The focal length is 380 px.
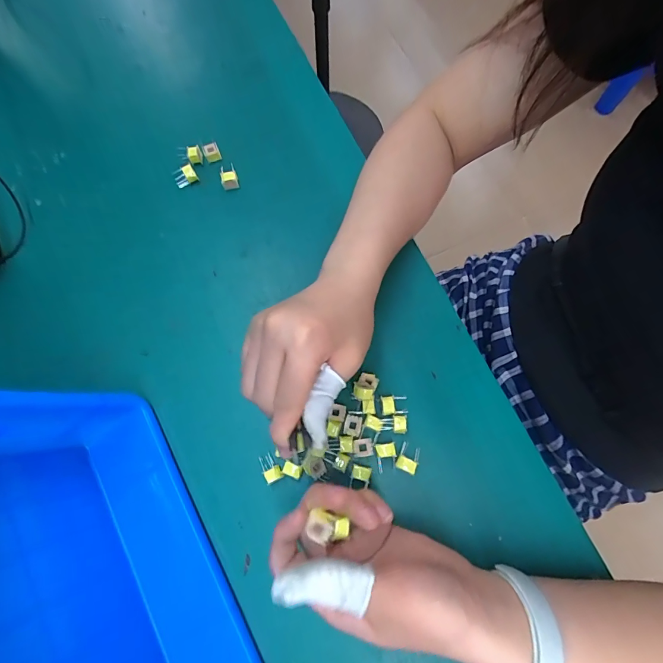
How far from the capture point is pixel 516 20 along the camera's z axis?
26.7 cm

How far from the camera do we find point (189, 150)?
40.0 centimetres

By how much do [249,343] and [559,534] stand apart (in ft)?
0.925

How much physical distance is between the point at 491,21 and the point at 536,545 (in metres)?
2.686

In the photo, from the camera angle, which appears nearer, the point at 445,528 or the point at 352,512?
the point at 352,512

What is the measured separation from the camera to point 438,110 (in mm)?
355

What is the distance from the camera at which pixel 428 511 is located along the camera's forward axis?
0.310 m

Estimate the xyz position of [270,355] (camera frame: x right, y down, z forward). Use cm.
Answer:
(-3.9, 1.5, 24.0)

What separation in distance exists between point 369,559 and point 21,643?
20.1 cm

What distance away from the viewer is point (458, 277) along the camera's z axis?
0.522 meters

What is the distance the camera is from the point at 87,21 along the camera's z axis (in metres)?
0.499

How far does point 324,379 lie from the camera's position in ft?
0.818

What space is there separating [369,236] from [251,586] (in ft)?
0.953

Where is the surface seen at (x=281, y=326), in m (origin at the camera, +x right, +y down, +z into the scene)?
(-0.031, -0.003, 0.232)

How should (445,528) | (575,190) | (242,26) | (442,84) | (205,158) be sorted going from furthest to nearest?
(575,190), (242,26), (205,158), (442,84), (445,528)

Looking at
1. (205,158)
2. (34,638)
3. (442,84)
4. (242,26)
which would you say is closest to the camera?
(34,638)

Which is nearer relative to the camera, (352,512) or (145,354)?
(352,512)

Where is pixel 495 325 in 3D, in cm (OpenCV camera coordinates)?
(18.9, -0.7, 43.9)

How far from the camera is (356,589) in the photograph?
0.201m

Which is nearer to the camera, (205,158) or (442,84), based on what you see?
(442,84)

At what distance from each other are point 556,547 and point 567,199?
1.429 meters

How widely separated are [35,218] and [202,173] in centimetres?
18.2

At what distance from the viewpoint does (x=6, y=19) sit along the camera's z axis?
52.3 centimetres
